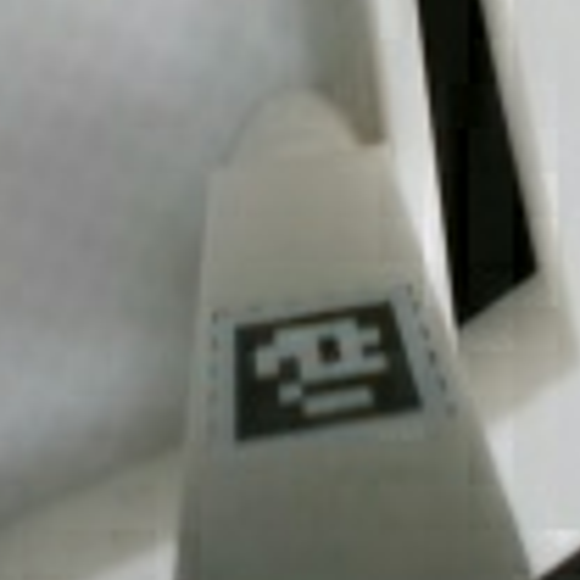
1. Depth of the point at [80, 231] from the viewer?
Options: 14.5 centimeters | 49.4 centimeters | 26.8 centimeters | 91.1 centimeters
14.5 centimeters
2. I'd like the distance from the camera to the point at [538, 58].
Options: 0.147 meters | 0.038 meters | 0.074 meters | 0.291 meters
0.147 meters
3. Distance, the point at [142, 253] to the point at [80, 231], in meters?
0.010 meters
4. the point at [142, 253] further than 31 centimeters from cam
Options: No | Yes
No
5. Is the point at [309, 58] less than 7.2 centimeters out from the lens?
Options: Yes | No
No
